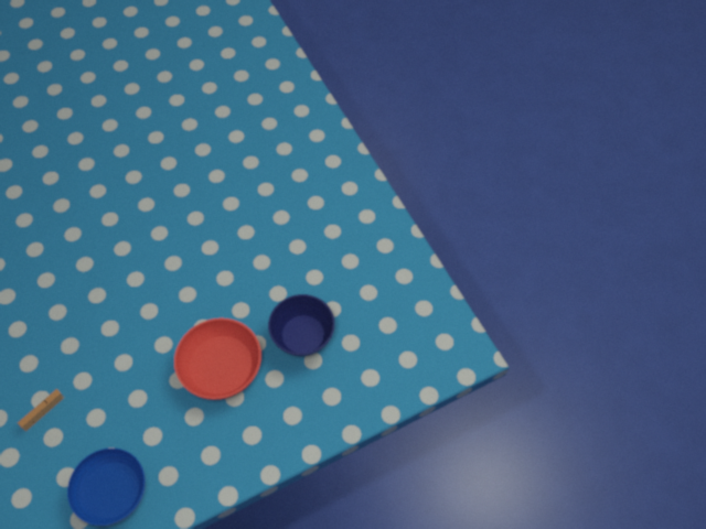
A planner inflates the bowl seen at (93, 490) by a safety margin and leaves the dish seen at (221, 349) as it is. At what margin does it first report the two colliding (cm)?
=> 9.6 cm.
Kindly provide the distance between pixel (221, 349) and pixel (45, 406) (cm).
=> 22.0 cm.
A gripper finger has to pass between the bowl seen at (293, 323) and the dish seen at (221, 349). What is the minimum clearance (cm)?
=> 1.7 cm.
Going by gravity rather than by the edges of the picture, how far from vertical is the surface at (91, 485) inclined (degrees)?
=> 88 deg.
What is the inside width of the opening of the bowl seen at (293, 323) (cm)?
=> 7.8 cm.
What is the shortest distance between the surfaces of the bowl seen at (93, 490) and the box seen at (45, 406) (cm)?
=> 9.0 cm.
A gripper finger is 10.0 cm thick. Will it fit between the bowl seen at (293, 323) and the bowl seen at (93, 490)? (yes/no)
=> Yes.
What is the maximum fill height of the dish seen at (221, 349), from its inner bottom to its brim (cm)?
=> 2.3 cm.
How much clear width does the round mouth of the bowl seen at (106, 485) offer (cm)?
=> 8.5 cm.
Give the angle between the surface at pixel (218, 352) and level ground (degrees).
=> 0 deg.
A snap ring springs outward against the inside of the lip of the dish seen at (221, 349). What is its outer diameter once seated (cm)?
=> 10.2 cm.
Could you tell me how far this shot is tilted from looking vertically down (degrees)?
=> 29 deg.
